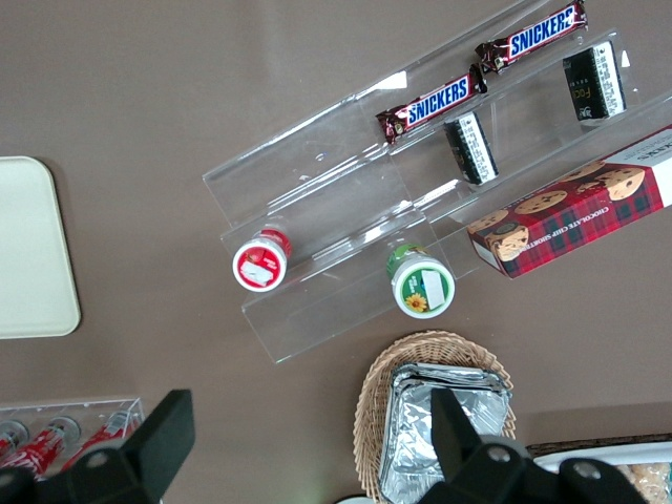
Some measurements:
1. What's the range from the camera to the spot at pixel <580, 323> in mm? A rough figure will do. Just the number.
629
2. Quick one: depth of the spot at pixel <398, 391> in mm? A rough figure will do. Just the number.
560
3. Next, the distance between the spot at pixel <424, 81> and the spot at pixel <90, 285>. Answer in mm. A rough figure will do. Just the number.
541
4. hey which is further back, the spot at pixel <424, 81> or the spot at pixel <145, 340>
spot at pixel <145, 340>
